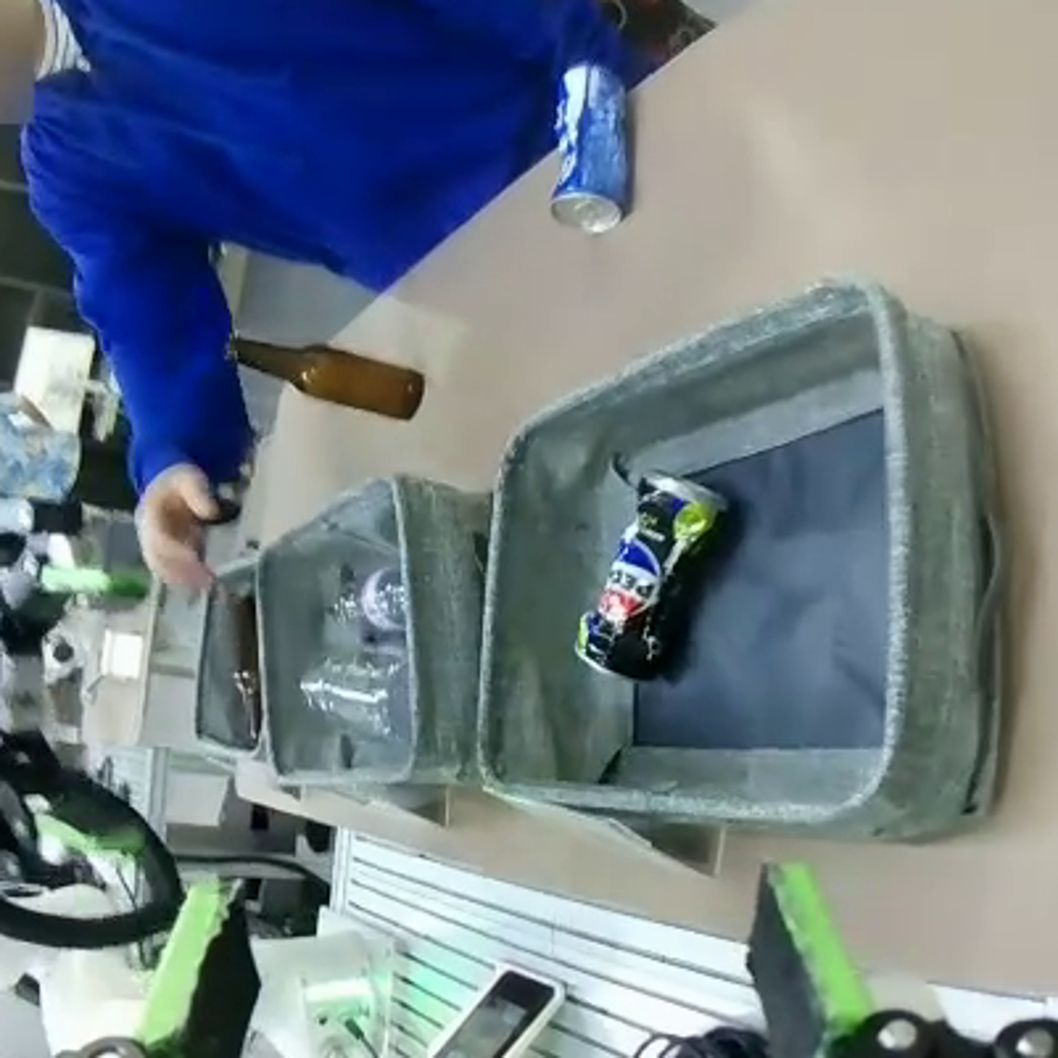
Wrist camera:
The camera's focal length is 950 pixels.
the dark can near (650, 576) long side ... 4.4 in.
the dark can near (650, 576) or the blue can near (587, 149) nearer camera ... The dark can.
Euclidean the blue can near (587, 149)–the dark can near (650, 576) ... 13.4 in.
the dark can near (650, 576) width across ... 1.8 in.
